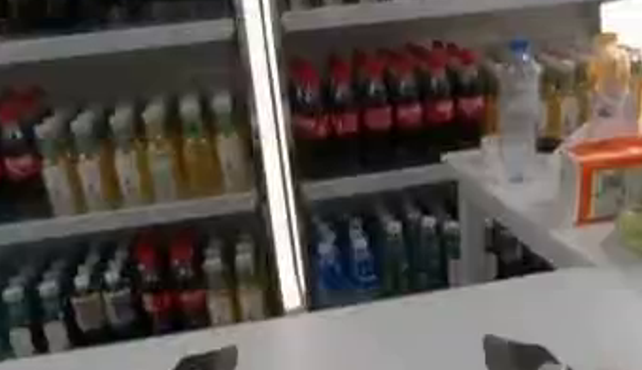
[INFO] the spot at pixel (172, 174) z-depth: 134 cm
[INFO] the spot at pixel (416, 170) camera distance: 138 cm
[INFO] distance the spot at pixel (240, 248) to the spot at pixel (172, 174): 24 cm
[INFO] range to the spot at pixel (199, 221): 154 cm
